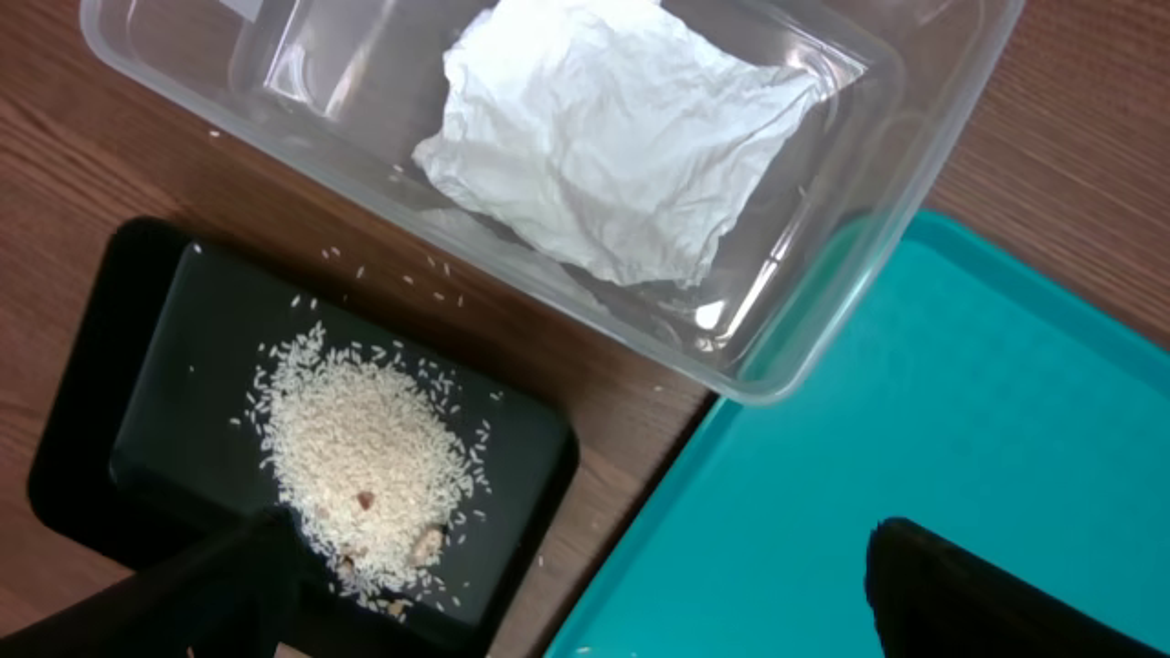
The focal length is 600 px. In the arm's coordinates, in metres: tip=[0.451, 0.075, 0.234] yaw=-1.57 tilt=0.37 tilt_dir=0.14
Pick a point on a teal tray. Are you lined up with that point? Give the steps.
Teal tray: at (973, 421)
Where the gripper would land: (610, 353)
Offset right in the picture ~ 0.198 m
Offset up in the picture ~ -0.032 m
Picture right, in the arm's axes = (cos(yaw), sin(yaw)) = (cos(-1.57), sin(-1.57)) = (0.001, -1.000)
Picture up, in the arm's axes = (-sin(yaw), cos(yaw)) = (1.000, 0.001)
Move = offset right * picture right + offset up * picture up = 0.198 * (0.001, -1.000) + (-0.032) * (1.000, 0.001) = (-0.032, -0.198) m
New position = tip + move = (0.451, 0.075) + (-0.032, -0.198) = (0.419, -0.123) m
Distance to move = sqrt((-0.032)**2 + (-0.198)**2) = 0.201 m
Lined up (within 0.02 m)? 0.201 >= 0.02, so no
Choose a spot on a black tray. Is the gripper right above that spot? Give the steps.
Black tray: at (185, 311)
Where the gripper would land: (610, 353)
Offset right in the picture ~ -0.252 m
Offset up in the picture ~ 0.020 m
Picture right, in the arm's axes = (cos(yaw), sin(yaw)) = (cos(-1.57), sin(-1.57)) = (0.001, -1.000)
Picture up, in the arm's axes = (-sin(yaw), cos(yaw)) = (1.000, 0.001)
Move = offset right * picture right + offset up * picture up = -0.252 * (0.001, -1.000) + 0.020 * (1.000, 0.001) = (0.020, 0.252) m
New position = tip + move = (0.451, 0.075) + (0.020, 0.252) = (0.471, 0.327) m
Distance to move = sqrt(0.020**2 + 0.252**2) = 0.253 m
Lined up (within 0.02 m)? 0.253 >= 0.02, so no
